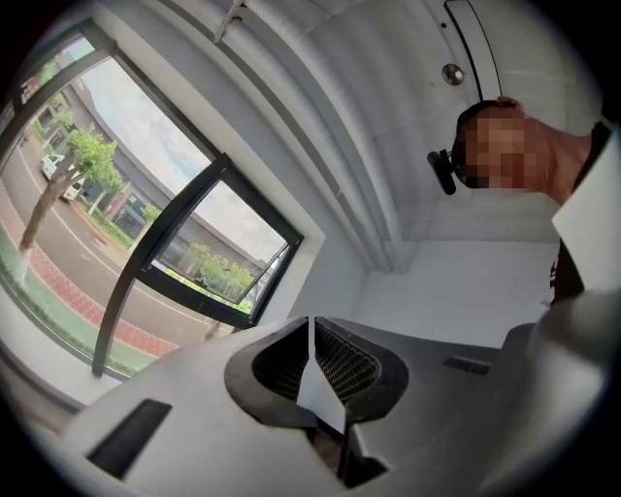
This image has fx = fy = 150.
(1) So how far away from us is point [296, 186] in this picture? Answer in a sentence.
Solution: Looking through the camera, point [296, 186] is about 93.0 cm away.
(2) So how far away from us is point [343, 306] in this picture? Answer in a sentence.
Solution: Looking through the camera, point [343, 306] is about 143.3 cm away.
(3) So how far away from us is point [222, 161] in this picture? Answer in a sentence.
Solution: Looking through the camera, point [222, 161] is about 78.9 cm away.
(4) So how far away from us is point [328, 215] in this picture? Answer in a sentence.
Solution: Looking through the camera, point [328, 215] is about 119.0 cm away.
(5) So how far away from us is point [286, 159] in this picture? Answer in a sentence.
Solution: Looking through the camera, point [286, 159] is about 86.1 cm away.
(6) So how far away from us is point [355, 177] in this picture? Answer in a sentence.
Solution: Looking through the camera, point [355, 177] is about 87.9 cm away.
